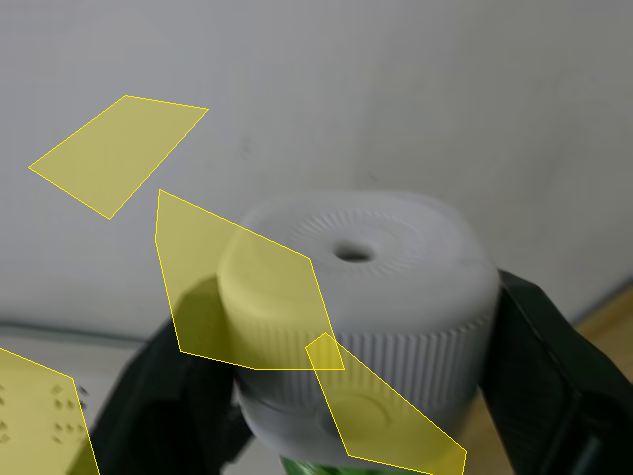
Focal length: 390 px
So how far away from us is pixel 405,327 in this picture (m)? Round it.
0.06
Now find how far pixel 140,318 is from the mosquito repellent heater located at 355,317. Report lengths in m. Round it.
0.22
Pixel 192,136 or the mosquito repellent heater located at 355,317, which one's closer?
mosquito repellent heater located at 355,317
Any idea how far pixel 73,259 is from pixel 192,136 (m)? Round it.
0.11
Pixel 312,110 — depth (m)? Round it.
0.17
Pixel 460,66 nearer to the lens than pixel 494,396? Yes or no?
no
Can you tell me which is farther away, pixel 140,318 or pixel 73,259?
pixel 140,318
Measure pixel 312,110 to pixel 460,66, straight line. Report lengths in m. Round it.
0.07
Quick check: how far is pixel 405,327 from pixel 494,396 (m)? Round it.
0.03
